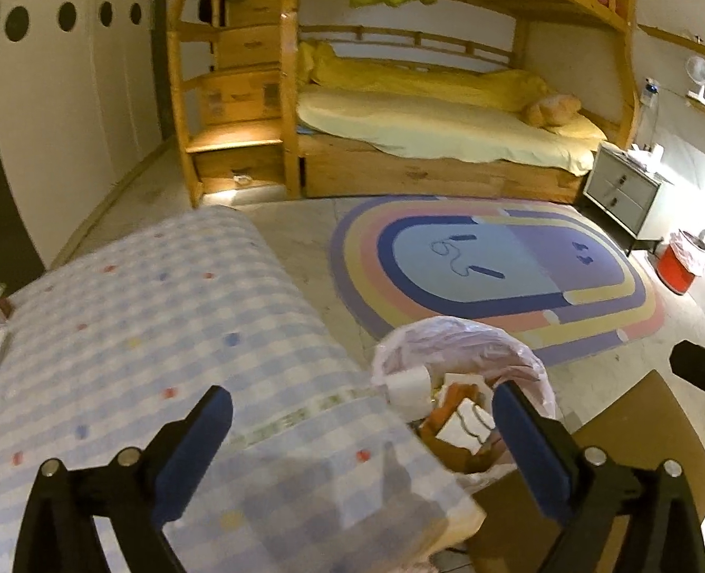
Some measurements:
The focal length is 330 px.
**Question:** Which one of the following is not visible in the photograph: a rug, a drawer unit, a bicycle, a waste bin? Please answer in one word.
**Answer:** Bicycle

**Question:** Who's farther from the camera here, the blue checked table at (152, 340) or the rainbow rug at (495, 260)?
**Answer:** rainbow rug

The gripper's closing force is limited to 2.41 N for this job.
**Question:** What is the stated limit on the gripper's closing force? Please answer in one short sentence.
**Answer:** The gripper's closing force is limited to 2.41 N.

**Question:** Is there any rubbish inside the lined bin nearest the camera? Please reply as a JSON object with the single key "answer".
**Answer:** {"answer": "yes"}

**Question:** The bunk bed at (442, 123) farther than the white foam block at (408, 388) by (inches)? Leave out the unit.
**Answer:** 28.9

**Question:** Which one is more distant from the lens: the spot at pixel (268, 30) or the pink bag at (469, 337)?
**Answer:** spot at pixel (268, 30)

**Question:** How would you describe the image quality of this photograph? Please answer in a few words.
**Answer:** Slightly soft and grainy

